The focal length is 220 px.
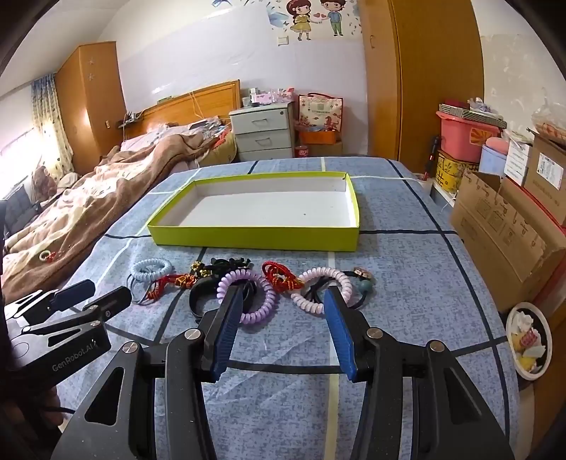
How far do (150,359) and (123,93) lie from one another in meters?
2.89

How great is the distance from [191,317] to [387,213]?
10.92 inches

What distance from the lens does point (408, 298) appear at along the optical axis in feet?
0.56

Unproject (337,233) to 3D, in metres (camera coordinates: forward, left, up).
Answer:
(0.219, -0.058, 0.004)

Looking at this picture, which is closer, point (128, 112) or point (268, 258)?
point (268, 258)

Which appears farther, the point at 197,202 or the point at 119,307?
the point at 197,202

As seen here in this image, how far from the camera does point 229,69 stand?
1.43m

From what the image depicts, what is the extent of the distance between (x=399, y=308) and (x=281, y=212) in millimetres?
203

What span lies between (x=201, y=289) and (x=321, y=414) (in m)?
0.16

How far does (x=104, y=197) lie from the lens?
2.270ft

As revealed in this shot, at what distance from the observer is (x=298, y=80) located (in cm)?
144.4

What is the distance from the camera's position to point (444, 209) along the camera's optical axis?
2.763 ft

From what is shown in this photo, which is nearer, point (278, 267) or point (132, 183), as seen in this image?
point (278, 267)

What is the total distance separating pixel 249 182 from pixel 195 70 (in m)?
1.95

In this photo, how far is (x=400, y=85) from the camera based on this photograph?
0.73 metres

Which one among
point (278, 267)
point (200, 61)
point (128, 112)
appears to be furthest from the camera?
point (128, 112)

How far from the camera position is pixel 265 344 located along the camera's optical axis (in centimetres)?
16.0

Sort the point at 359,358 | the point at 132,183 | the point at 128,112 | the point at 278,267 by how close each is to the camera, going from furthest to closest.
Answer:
the point at 128,112 > the point at 132,183 > the point at 278,267 > the point at 359,358

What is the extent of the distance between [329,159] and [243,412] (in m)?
0.48

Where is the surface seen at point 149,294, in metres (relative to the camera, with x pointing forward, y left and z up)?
(0.203, 0.145, -0.063)

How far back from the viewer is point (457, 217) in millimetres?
571

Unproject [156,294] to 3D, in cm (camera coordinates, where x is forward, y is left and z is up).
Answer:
(20.7, 13.8, -6.3)

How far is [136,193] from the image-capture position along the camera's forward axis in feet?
2.25
